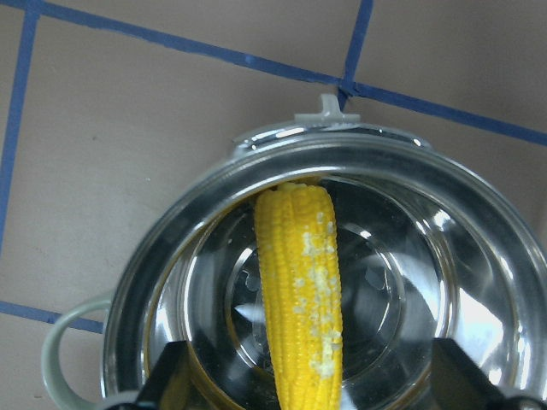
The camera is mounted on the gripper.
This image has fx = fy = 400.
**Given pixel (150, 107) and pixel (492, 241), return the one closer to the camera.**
pixel (492, 241)

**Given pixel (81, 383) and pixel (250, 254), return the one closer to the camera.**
pixel (250, 254)

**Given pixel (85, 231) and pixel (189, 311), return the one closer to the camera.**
pixel (189, 311)

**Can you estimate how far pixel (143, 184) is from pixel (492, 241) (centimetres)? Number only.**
24.9

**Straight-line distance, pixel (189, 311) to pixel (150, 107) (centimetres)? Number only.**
15.9

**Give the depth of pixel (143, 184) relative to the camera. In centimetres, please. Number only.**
31.8

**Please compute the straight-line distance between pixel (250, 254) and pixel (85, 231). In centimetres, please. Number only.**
14.2

